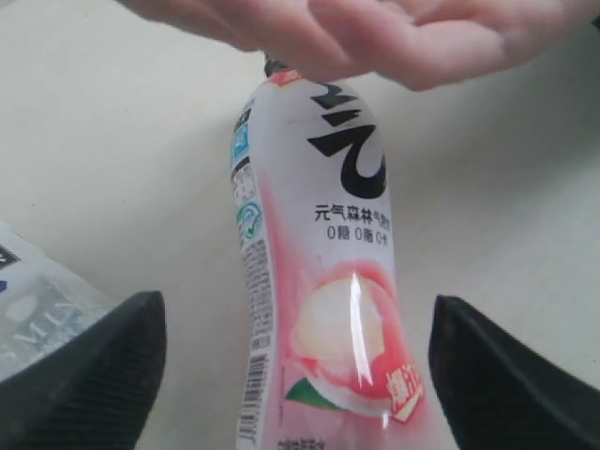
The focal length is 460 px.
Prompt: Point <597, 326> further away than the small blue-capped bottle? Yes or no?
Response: Small blue-capped bottle not found.

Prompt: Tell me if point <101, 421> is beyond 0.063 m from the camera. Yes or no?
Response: Yes.

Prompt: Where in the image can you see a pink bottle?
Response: <323, 282>

